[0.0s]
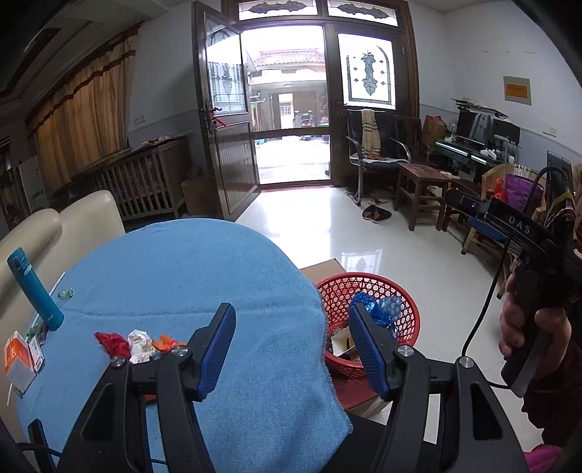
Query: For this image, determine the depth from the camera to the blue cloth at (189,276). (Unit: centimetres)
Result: Roughly 45.9 cm from the viewpoint.
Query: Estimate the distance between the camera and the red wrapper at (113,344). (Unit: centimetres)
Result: Around 25.3 cm.
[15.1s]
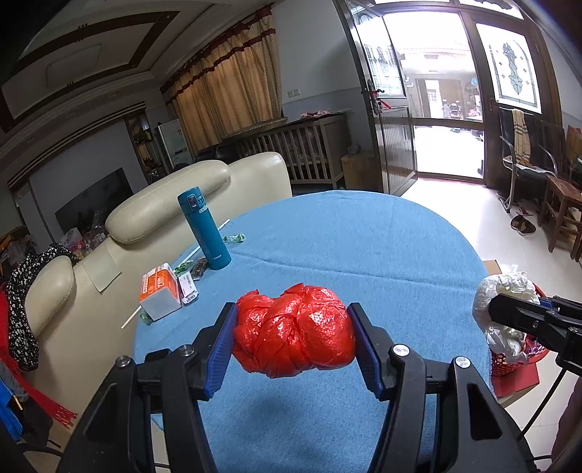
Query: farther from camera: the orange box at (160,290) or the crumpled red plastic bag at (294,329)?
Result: That would be the orange box.
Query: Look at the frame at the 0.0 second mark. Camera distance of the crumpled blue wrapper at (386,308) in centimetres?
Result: The camera is 44.6 cm from the crumpled blue wrapper at (386,308).
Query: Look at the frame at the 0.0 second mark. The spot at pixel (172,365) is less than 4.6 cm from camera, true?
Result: No.
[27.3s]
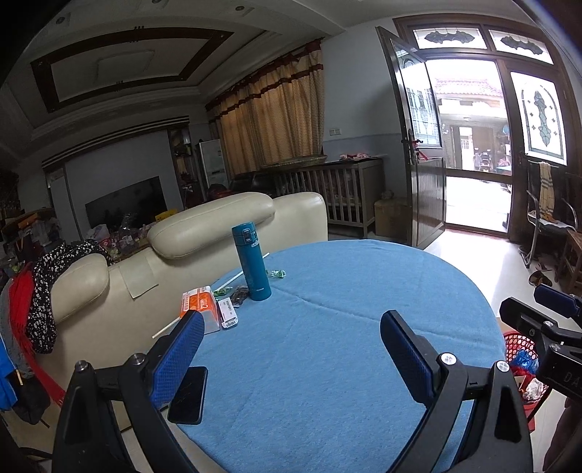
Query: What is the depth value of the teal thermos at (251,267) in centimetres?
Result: Approximately 59.5 cm.
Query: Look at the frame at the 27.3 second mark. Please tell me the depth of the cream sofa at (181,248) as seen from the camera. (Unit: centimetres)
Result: The cream sofa at (181,248) sits about 67.7 cm away.
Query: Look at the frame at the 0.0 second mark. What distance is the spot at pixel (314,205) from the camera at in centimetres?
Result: The camera is 224.6 cm from the spot at pixel (314,205).
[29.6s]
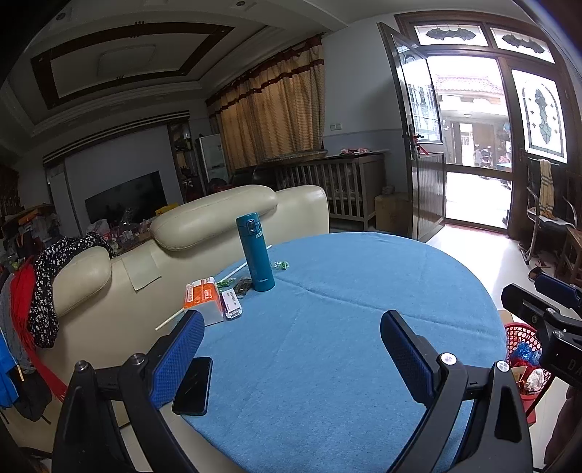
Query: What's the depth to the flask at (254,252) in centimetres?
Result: Somewhere near 59.2 cm.
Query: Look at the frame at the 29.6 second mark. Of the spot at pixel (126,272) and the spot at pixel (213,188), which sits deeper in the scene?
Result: The spot at pixel (213,188) is further.
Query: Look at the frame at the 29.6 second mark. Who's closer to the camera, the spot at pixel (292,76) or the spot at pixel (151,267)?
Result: That would be the spot at pixel (151,267).
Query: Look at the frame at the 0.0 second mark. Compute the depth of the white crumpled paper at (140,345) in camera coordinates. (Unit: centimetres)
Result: Depth: 27.2 cm.
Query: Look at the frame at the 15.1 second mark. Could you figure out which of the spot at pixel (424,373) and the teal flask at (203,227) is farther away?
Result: I think the teal flask at (203,227).
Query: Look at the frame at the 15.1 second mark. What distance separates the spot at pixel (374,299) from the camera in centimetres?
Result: The camera is 37.4 cm from the spot at pixel (374,299).
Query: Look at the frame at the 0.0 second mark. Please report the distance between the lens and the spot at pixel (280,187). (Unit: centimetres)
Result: Roughly 272.1 cm from the viewpoint.
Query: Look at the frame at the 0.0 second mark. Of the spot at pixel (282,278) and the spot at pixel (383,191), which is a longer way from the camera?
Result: Looks like the spot at pixel (383,191).
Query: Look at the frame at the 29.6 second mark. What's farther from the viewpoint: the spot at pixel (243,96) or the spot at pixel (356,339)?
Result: The spot at pixel (243,96) is more distant.
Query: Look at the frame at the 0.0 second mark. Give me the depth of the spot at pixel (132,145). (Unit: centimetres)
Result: The depth is 211.7 cm.
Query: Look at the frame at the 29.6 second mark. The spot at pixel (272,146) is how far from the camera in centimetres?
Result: Around 344.4 cm.
